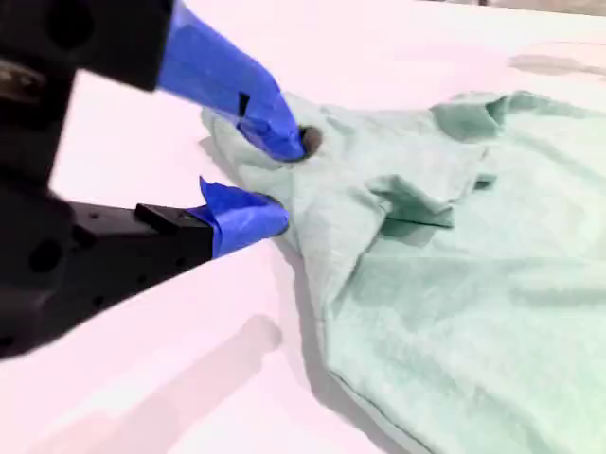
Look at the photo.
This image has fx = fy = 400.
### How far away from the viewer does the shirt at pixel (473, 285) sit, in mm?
139

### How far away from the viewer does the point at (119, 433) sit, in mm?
114

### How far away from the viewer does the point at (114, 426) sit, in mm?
116

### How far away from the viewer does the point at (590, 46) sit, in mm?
381

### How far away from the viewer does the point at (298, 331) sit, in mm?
137

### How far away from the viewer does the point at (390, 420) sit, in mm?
104

